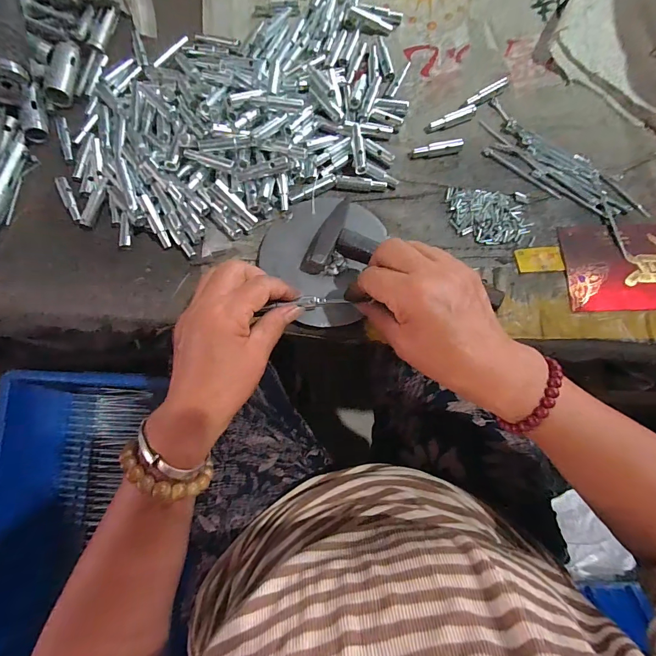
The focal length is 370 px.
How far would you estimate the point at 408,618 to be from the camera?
0.763 feet

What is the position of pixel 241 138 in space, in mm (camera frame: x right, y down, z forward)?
(-82, -180, 355)

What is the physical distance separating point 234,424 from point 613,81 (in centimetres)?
56.0

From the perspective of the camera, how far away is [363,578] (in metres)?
0.265

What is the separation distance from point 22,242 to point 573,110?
58.3 cm

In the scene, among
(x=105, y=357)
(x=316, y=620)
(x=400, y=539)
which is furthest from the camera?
(x=105, y=357)

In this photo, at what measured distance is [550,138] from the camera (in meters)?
0.388

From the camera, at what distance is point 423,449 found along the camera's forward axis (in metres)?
0.437

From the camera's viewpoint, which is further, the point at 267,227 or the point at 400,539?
the point at 267,227

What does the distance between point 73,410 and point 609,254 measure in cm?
77.1

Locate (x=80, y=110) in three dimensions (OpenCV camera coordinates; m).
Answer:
(-0.261, -0.229, 0.393)

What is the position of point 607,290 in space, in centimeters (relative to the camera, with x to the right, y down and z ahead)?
(26.4, -3.5, 35.2)

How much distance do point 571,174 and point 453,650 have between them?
0.416 meters

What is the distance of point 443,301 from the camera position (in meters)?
0.254

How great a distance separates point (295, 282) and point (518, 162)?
262 mm

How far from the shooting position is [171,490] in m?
0.266

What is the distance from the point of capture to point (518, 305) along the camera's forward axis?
34.8 cm

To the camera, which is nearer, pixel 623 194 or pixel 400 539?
pixel 400 539

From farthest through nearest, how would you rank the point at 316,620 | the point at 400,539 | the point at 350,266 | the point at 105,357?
the point at 105,357 → the point at 350,266 → the point at 400,539 → the point at 316,620

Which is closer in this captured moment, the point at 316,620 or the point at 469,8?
the point at 316,620

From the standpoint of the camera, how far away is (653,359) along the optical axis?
1.137ft

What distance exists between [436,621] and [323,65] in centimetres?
50.0

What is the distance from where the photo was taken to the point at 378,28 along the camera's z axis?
414mm
